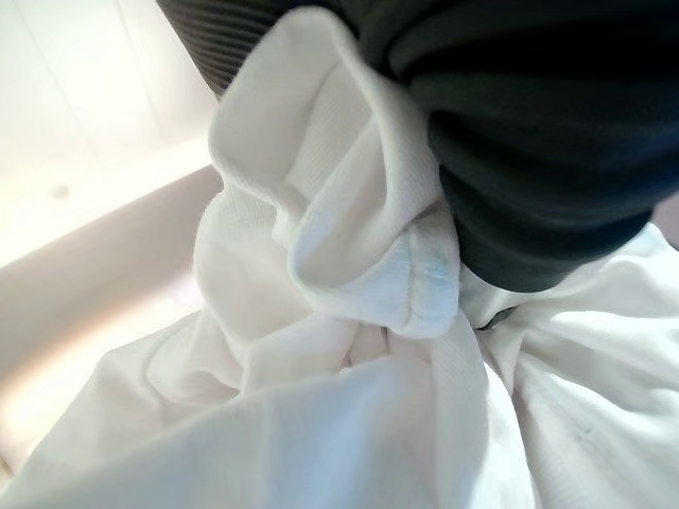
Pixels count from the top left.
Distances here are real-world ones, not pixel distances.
Point column 265, row 53 and point column 308, row 396 sit about 73 mm from each other.
The image puts point column 232, row 86 at a depth of 67 mm.
A string stretched from point column 464, row 341 to point column 295, row 152 would measure 60 mm.
In camera coordinates, point column 307, row 326 has a depth of 85 mm.
